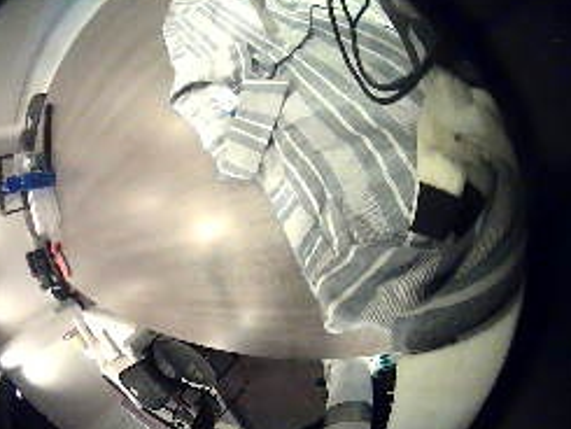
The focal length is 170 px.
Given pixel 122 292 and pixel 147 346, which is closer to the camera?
pixel 122 292

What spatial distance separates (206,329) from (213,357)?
1.659m

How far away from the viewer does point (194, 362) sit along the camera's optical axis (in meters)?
0.776

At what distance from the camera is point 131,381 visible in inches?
19.80

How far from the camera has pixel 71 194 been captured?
0.864 feet

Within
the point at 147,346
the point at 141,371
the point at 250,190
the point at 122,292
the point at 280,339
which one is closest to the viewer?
the point at 250,190

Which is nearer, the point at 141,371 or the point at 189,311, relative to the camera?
the point at 189,311

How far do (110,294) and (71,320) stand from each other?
419.4 cm

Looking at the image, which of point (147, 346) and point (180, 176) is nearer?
point (180, 176)

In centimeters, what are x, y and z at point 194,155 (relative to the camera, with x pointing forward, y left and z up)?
(20.9, 11.5, 8.5)

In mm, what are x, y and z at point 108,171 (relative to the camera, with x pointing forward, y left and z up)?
(230, 343, 108)

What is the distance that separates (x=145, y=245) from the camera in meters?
0.247

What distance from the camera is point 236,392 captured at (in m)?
1.425

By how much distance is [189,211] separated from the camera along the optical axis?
224 mm

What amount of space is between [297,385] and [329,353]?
173.7cm

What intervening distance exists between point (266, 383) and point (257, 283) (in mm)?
1931

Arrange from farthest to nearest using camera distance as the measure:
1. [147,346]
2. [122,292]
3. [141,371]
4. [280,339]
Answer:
[147,346] → [141,371] → [122,292] → [280,339]

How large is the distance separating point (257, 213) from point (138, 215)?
225 millimetres

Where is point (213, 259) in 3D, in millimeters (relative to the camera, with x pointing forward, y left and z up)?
(233, 102, -66)

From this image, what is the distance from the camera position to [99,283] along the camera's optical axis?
1.018ft

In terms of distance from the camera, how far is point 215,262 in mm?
233

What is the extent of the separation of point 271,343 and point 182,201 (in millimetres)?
272

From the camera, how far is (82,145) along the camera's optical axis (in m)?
0.227
